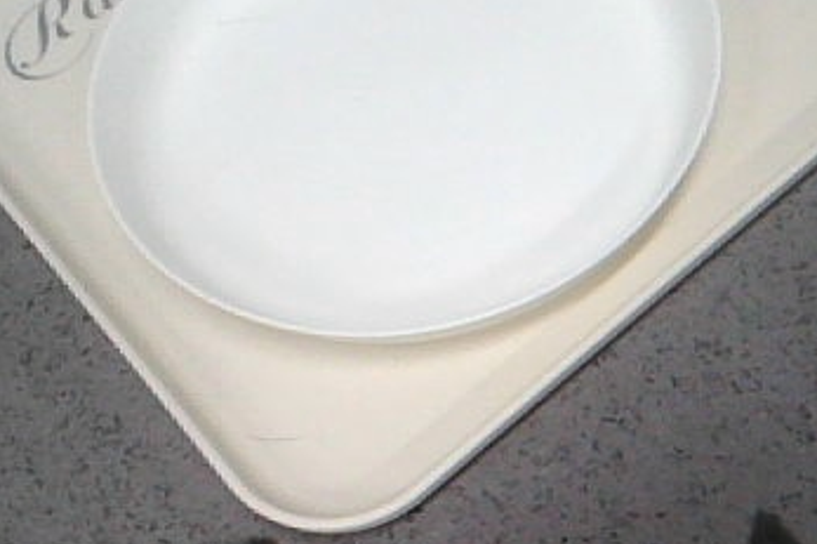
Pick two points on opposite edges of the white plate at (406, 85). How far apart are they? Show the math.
True size ≈ 18.0 cm
Opposite edges: (93, 91), (714, 91)
Size in pixels = 714 − 93 = 621 px
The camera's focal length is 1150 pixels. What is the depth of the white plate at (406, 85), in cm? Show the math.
Depth = focal length × true size ÷ size in pixels = 1150 × 18.0 ÷ 621 = 33.3 cm
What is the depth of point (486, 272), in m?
0.32
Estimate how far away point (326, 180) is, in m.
0.34
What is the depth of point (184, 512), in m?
0.30
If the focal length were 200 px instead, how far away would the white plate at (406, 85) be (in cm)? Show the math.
Depth = focal length × true size ÷ size in pixels = 200 × 18.0 ÷ 621 = 5.8 cm
